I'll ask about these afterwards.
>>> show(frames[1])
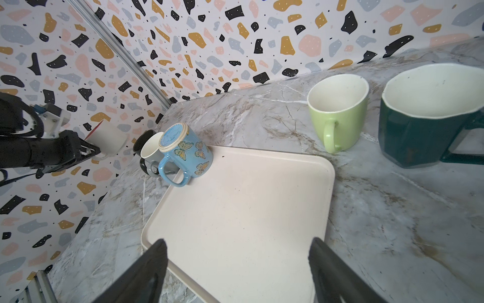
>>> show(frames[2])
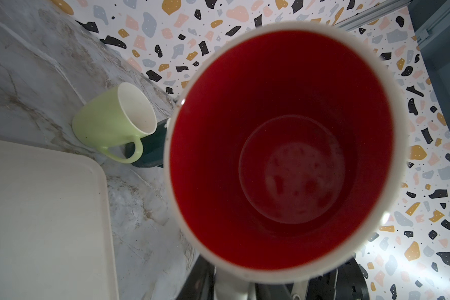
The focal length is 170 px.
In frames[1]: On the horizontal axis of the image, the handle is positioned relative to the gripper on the right.
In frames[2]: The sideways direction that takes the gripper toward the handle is left.
